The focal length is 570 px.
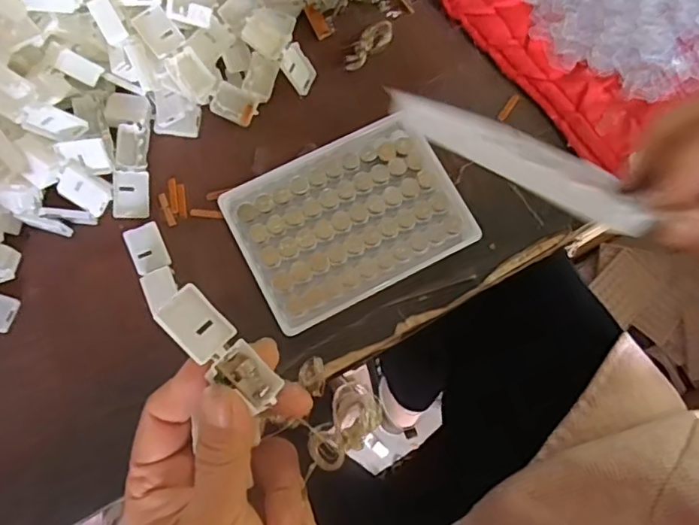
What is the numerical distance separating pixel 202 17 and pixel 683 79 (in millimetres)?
306

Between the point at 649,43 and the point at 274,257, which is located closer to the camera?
the point at 274,257

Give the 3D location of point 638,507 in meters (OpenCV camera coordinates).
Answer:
(0.182, 0.154, 0.356)

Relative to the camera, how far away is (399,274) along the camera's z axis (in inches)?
13.14

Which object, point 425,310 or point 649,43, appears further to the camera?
point 649,43

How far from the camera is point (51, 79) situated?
0.30 meters

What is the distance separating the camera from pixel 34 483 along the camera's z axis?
29.5 cm

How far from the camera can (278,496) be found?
233 millimetres

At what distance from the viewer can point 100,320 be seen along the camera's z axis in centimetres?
31.6

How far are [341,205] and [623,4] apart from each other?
23.4 centimetres

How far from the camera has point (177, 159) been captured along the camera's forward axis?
1.137ft

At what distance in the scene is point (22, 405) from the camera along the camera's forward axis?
304mm

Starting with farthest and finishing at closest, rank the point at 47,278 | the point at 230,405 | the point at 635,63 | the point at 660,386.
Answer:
the point at 660,386 → the point at 635,63 → the point at 47,278 → the point at 230,405

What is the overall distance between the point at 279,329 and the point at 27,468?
14.9cm

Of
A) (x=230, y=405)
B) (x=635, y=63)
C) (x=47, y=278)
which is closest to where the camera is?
(x=230, y=405)

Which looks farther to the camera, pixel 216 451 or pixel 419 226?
pixel 419 226

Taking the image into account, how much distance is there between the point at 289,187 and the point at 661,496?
0.30m

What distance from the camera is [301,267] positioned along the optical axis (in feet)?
1.08

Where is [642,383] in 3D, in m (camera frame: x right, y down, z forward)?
(0.231, 0.096, 0.446)

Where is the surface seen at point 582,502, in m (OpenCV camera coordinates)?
(0.148, 0.153, 0.360)

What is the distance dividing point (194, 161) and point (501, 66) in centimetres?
20.6

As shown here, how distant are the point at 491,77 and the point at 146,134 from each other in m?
0.22

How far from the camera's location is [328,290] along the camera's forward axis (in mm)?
326
